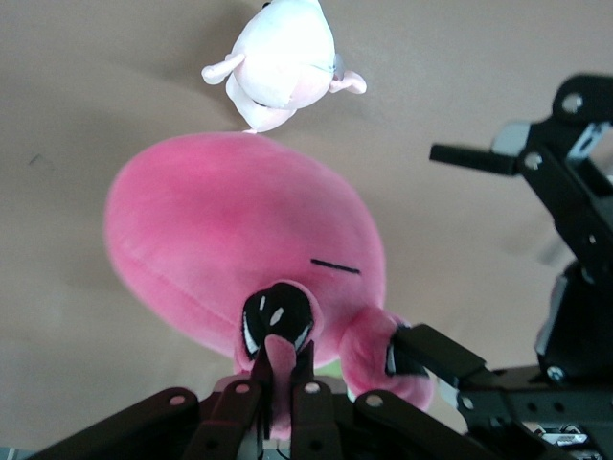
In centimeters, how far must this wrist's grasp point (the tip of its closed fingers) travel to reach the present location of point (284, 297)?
3.7

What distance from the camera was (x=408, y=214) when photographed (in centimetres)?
65.1

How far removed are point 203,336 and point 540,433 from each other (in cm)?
22.6

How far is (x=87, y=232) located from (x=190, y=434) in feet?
1.605

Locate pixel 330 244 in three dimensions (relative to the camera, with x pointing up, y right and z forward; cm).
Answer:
(-0.6, 1.1, 19.3)

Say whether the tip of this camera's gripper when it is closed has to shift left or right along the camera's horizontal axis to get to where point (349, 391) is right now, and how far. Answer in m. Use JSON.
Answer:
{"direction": "right", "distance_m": 0.028}

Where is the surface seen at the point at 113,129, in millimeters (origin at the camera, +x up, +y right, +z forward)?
(132, -248, 466)

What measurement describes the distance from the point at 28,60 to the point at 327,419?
1.679ft

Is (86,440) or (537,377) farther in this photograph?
(537,377)

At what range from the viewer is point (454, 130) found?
1.991 ft

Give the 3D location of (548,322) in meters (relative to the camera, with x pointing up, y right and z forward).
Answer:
(-0.054, 0.146, 0.224)

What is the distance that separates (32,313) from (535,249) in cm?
92.4

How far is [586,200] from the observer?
19.8 centimetres

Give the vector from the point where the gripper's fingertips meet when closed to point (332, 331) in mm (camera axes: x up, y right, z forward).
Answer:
(14, 22, 22)

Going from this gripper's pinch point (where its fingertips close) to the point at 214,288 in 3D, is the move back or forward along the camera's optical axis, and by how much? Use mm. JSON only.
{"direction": "forward", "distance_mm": 23}

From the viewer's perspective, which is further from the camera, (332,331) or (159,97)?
(159,97)

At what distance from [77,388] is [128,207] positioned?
572 millimetres

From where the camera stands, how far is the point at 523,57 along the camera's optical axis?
58.8 centimetres

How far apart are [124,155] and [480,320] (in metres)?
0.776

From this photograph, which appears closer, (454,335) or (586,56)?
(586,56)

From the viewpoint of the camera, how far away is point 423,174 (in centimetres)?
62.5

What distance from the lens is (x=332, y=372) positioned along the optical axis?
18.8 centimetres

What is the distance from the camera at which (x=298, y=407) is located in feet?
0.348

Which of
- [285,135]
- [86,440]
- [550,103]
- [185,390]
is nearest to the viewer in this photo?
[86,440]

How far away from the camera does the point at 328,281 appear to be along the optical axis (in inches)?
7.33

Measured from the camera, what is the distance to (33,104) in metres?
0.431

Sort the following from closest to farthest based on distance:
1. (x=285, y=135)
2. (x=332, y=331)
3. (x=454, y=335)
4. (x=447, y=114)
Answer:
(x=332, y=331)
(x=285, y=135)
(x=447, y=114)
(x=454, y=335)
